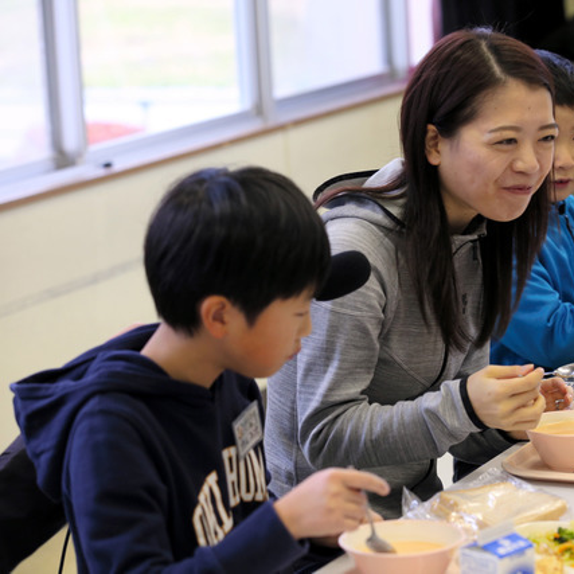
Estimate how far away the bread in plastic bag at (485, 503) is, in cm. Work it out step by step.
Edges: (403, 495), (566, 511)
Real size ≈ 20.9 cm
Size in the image = √((566 - 403)² + (511 - 495)²) = 164 px
Focal length ≈ 1980 px
Depth = focal length × real size / size in the image = 1980 × 20.9 / 164 = 252.3 cm
